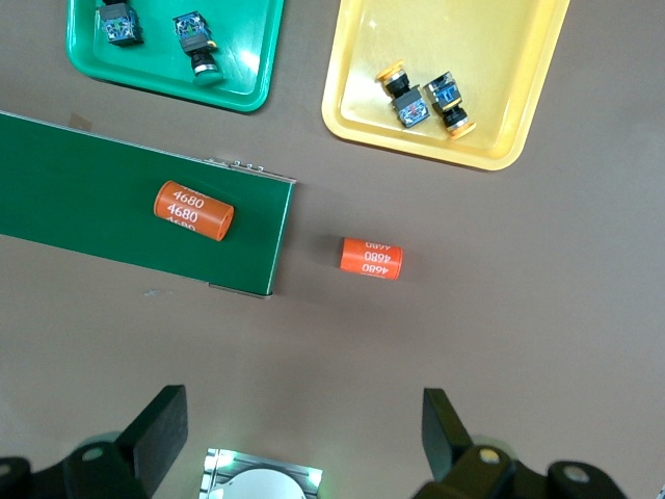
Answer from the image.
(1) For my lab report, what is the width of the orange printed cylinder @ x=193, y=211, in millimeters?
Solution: 44mm.
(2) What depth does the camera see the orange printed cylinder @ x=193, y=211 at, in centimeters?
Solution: 48.0cm.
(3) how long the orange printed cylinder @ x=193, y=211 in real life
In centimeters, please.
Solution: 9.3cm.
